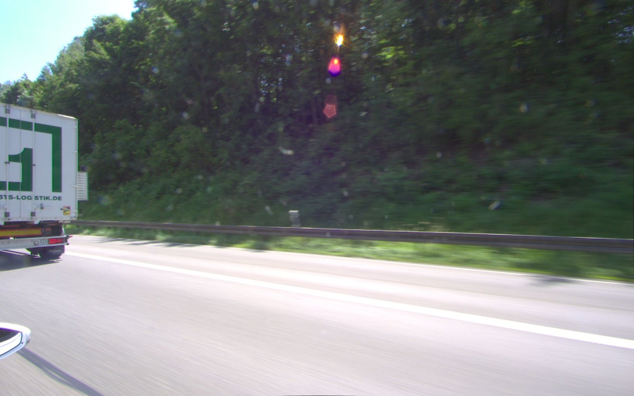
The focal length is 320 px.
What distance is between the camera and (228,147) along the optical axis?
24.3 meters

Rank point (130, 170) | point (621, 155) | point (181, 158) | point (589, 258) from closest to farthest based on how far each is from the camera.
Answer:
point (589, 258) → point (621, 155) → point (181, 158) → point (130, 170)

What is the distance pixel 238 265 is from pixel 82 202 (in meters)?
4.92

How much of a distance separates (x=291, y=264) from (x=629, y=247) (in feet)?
24.7

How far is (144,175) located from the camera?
1220 inches

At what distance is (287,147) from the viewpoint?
2124 centimetres

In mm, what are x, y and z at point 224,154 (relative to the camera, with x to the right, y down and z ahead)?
(-6826, -3498, 23825)

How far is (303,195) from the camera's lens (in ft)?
56.5

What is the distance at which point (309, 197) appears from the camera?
1664 cm

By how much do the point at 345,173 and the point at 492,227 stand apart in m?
8.53

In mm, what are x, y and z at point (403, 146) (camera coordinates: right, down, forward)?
(4723, -3063, 17870)

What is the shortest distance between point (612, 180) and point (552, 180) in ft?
5.21

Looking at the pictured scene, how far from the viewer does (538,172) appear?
40.0ft

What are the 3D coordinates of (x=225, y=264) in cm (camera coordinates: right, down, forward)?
(-244, 154, 859)

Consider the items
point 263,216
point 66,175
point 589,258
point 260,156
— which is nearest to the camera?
point 589,258

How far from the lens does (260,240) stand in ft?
40.9

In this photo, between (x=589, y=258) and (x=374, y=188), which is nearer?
(x=589, y=258)

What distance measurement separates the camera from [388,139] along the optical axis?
17526 mm

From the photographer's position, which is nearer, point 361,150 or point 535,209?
point 535,209

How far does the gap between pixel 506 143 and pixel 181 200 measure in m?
19.4

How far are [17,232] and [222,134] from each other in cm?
1942

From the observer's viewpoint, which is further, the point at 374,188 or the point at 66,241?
the point at 374,188

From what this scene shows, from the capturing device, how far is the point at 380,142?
19.0 metres
